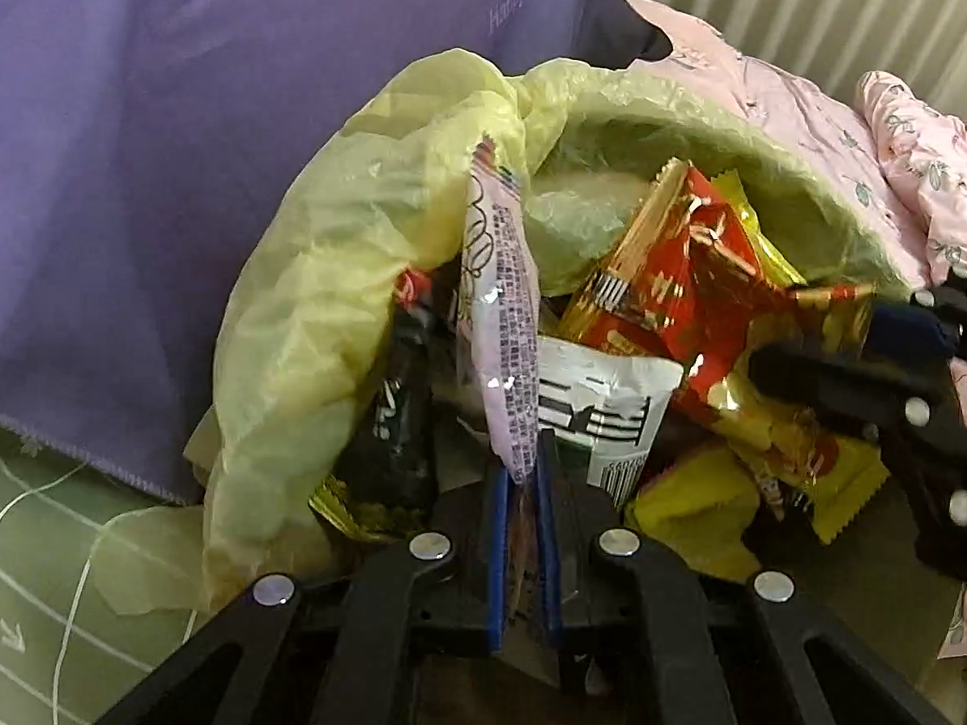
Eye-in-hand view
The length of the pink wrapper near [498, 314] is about 64 millimetres.
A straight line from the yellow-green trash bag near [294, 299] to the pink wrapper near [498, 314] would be 42 millimetres long.
